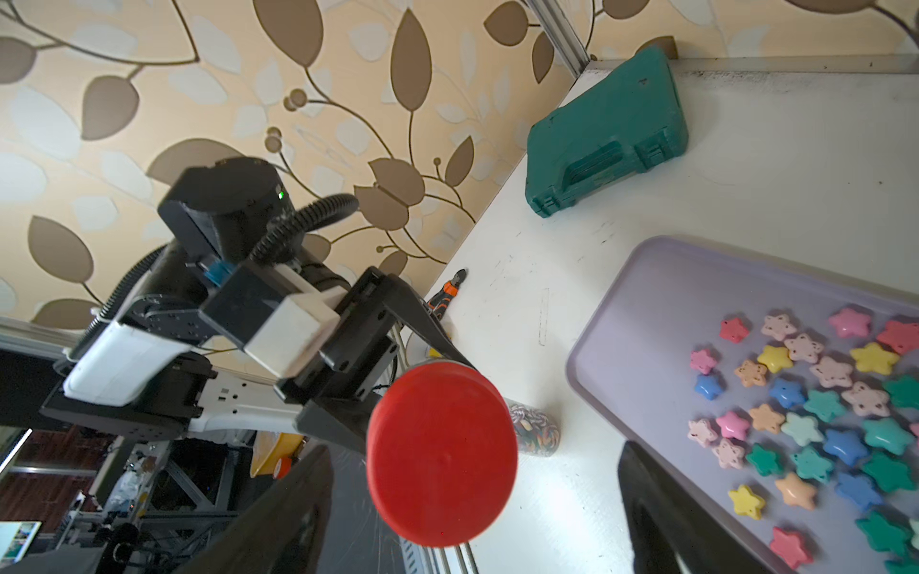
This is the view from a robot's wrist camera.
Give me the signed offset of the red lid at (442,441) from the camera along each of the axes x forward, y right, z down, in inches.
(5.1, -0.4, 2.4)
